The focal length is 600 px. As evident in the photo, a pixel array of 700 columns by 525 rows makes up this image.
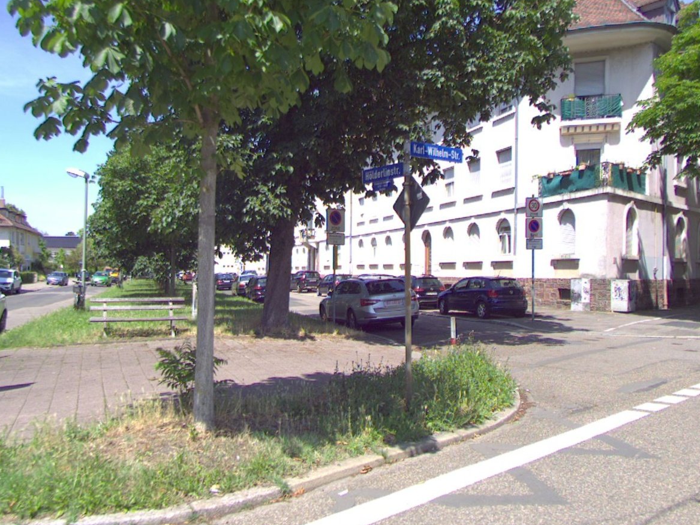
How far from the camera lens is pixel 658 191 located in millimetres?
24279

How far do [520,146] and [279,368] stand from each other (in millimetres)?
19682

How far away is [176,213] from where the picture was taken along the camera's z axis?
12.3 m

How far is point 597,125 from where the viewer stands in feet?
80.7

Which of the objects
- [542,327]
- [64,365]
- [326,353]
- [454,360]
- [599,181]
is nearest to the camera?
[454,360]

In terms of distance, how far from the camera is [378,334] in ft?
47.4

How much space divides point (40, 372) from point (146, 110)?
6.09 metres

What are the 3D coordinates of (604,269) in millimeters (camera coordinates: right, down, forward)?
(8563, 229, 21317)

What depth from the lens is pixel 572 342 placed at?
13.7 meters

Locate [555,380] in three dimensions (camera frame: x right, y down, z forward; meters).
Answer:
(3.01, 1.68, 9.19)

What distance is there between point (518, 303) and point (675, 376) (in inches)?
445

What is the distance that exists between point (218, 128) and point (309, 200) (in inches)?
321

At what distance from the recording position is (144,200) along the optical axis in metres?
20.5

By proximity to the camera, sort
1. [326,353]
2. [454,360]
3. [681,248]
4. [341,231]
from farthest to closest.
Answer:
[681,248], [341,231], [326,353], [454,360]

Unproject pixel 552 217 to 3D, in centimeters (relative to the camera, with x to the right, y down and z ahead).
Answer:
(768, -166, 2392)

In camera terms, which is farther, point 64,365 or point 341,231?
point 341,231

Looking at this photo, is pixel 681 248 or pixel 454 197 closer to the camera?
pixel 681 248

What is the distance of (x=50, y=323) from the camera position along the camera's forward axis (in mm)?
13835

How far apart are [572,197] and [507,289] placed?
4.73 meters

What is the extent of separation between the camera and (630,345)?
1340cm

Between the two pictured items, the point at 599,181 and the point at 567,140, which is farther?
the point at 567,140

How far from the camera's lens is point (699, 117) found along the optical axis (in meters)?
17.6

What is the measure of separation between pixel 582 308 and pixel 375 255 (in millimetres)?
21305
